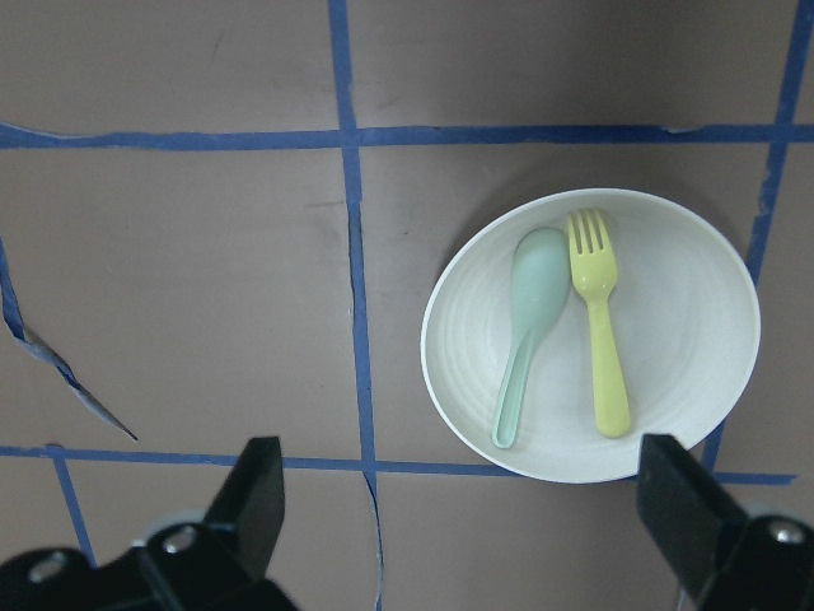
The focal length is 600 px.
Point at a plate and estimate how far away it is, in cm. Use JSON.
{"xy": [684, 312], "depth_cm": 33.9}
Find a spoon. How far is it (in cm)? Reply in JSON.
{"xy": [541, 270], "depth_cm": 32.2}
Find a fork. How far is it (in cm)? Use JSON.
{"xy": [594, 273], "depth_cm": 32.4}
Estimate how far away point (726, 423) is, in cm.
38.3
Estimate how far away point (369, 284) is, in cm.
34.1
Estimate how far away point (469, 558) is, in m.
0.42
